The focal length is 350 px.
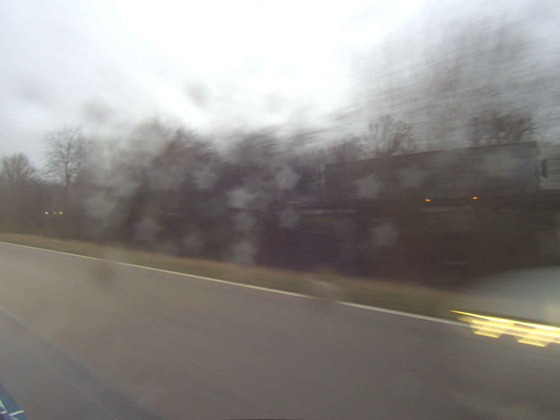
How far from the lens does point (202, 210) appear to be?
1541 centimetres

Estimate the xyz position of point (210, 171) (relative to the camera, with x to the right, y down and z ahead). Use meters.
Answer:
(-3.31, -1.79, 16.42)

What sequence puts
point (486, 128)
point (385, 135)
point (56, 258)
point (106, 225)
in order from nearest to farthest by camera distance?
point (486, 128) → point (385, 135) → point (56, 258) → point (106, 225)

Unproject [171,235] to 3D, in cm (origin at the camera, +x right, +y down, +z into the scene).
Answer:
(-477, 107, 1517)

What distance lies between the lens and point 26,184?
3559 cm

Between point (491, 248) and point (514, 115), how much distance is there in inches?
127

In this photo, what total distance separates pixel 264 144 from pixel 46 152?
1374 inches

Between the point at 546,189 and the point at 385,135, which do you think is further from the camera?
the point at 385,135

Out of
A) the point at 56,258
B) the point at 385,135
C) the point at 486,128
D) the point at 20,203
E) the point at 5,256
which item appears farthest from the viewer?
the point at 20,203

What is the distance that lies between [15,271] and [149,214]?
327 inches

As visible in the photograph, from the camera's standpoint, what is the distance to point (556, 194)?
7.99m

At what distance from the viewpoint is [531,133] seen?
32.9 ft

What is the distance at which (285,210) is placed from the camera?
12.2 metres

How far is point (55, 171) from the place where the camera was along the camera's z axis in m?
38.5

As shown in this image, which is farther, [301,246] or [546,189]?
[301,246]

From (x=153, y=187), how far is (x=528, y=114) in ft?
49.9

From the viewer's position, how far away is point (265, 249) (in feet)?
40.3

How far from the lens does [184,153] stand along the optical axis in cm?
1880

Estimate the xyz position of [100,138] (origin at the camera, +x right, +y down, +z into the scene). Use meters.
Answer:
(-11.75, -4.53, 22.34)

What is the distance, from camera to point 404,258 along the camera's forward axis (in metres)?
9.46

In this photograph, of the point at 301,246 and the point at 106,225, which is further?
the point at 106,225

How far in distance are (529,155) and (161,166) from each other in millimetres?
14824

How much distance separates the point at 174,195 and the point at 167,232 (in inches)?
69.4
